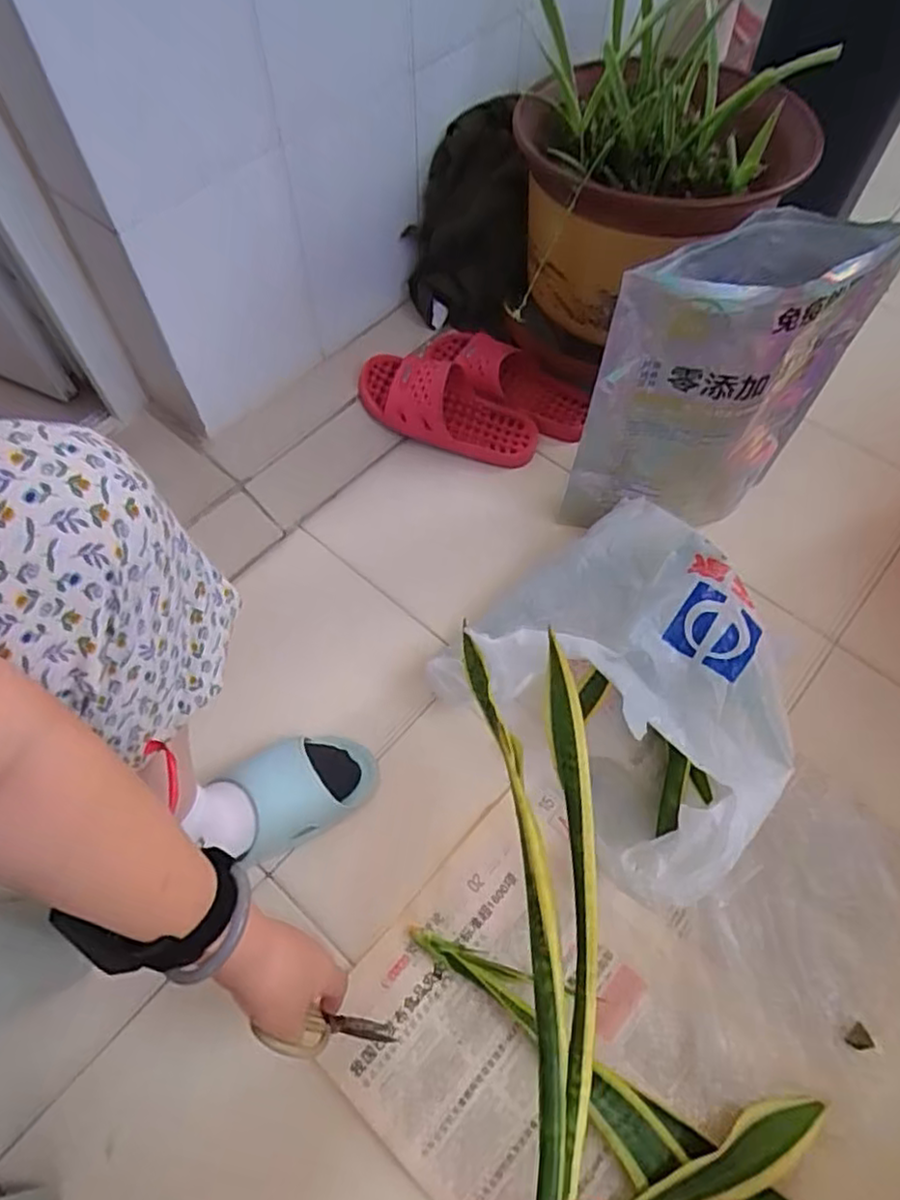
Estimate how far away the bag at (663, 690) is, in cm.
68.2
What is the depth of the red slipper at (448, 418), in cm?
89.3
